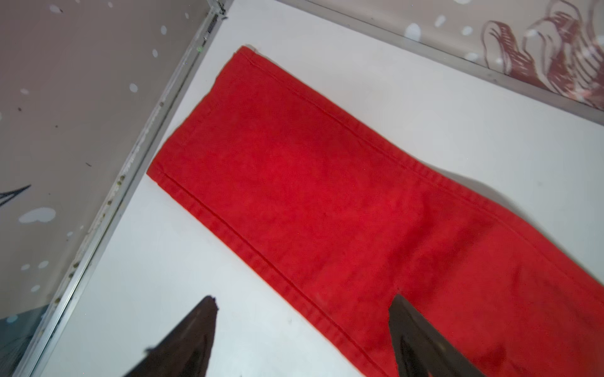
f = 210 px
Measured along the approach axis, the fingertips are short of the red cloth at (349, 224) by 11.7 cm.
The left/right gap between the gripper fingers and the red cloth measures 5.2 cm right.
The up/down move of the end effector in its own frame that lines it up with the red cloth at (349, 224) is 4.6 cm down.
